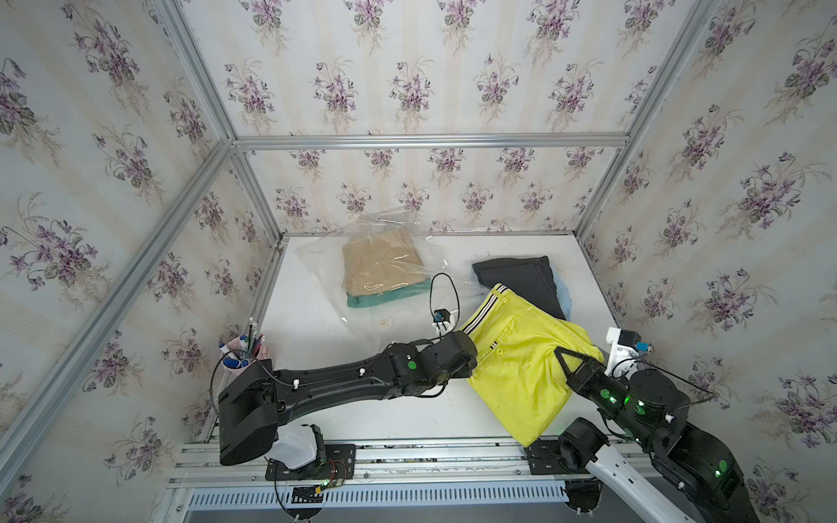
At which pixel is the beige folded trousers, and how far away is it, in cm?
(383, 261), 100.3 cm
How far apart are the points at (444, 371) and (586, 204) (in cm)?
93.7
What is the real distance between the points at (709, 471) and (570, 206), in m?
0.936
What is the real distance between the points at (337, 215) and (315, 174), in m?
0.179
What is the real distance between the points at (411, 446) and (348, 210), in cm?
80.2
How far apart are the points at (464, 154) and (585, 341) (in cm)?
68.0
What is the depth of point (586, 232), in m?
1.235
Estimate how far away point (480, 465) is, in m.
0.747
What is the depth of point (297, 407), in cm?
42.3
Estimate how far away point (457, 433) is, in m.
0.789
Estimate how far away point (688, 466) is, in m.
0.430
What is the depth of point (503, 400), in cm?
67.5
